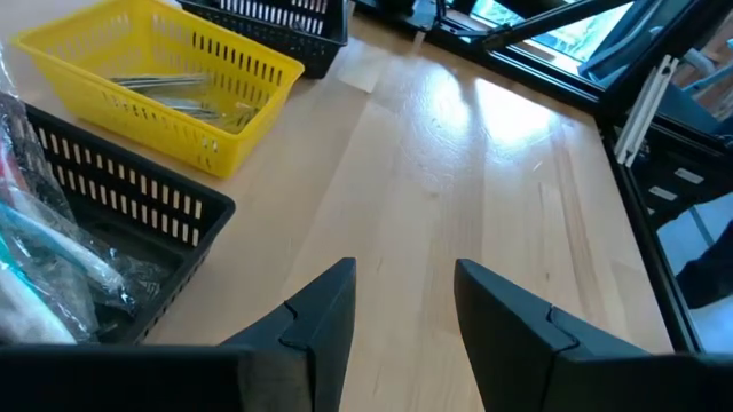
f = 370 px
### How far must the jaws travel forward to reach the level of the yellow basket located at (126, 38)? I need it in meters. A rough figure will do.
0.23 m.

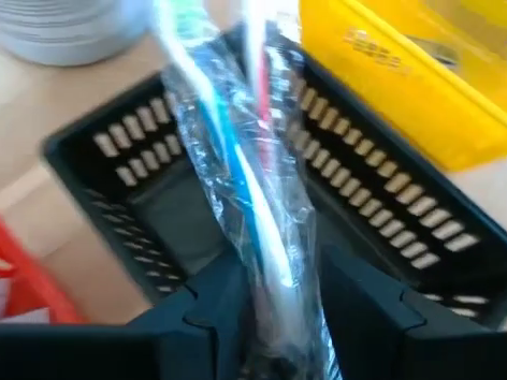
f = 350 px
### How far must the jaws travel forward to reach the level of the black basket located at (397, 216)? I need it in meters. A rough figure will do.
0.05 m.

